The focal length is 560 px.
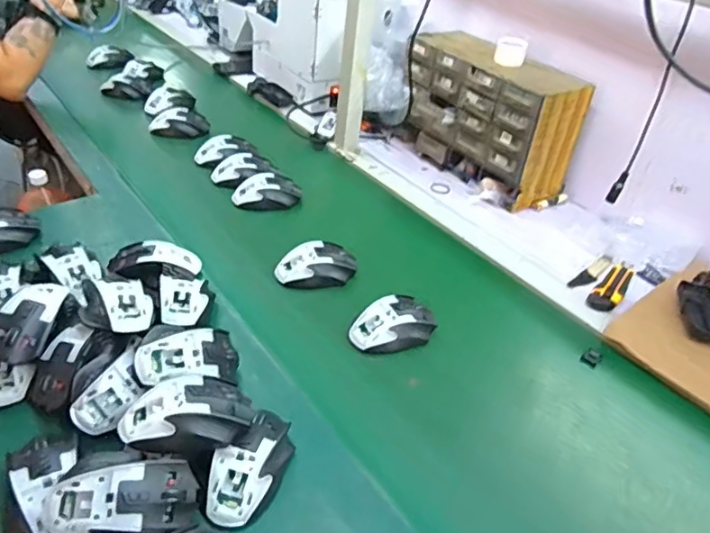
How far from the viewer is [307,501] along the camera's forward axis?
0.532 m

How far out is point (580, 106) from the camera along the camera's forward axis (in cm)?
96.8

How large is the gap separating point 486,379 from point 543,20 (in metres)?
0.726

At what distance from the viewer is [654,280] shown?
900 mm

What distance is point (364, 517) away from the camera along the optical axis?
0.526 meters

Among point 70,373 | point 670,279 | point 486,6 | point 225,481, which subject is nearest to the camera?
point 225,481

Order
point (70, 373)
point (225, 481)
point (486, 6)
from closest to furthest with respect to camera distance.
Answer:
point (225, 481)
point (70, 373)
point (486, 6)

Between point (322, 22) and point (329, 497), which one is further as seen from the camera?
point (322, 22)

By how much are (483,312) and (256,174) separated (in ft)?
1.502

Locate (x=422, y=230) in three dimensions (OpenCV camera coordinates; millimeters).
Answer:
(114, -62, 943)

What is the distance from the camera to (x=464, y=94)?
102.8 centimetres

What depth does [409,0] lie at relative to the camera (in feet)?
4.051

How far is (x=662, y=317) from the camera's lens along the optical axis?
0.799 m

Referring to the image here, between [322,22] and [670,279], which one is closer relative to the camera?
[670,279]

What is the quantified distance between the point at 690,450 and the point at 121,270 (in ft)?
2.405

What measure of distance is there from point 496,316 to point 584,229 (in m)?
0.321

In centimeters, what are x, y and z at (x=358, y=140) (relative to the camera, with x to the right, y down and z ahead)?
(0.7, -26.5, 117.2)

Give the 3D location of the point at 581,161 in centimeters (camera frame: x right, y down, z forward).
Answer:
(43.5, -20.1, 106.7)

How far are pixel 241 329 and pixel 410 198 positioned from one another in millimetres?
461

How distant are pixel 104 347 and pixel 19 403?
0.103 m

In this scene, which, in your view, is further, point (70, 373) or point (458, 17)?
point (458, 17)

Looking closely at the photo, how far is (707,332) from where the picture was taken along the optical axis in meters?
0.759

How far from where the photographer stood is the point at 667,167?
3.122 feet
